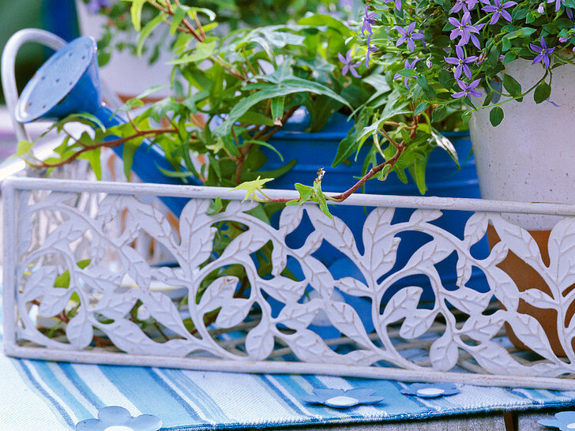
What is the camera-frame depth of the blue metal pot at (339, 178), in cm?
137.2
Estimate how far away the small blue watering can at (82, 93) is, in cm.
136.8
